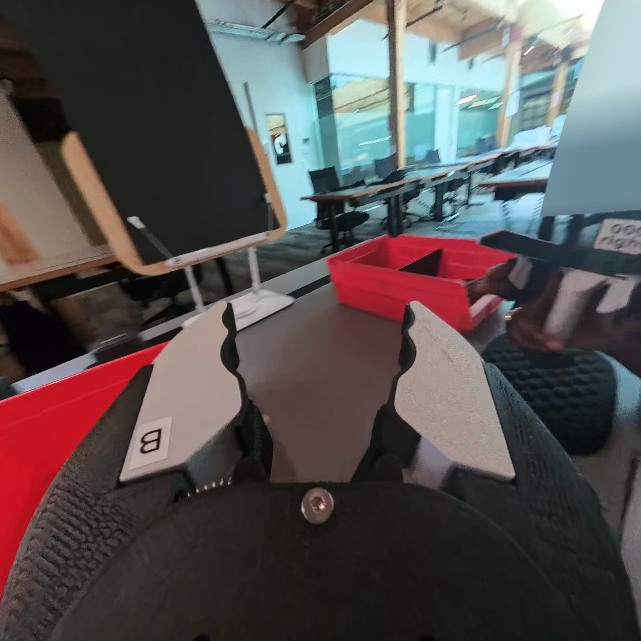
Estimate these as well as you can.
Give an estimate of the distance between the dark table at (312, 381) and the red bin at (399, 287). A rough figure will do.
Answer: around 21 centimetres
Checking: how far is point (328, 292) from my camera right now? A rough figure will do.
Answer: around 66 centimetres
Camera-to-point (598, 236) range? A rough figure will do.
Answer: around 26 centimetres
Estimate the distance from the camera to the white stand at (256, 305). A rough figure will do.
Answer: around 64 centimetres
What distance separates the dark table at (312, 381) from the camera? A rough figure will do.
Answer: around 38 centimetres
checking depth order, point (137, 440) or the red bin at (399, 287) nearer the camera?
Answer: point (137, 440)
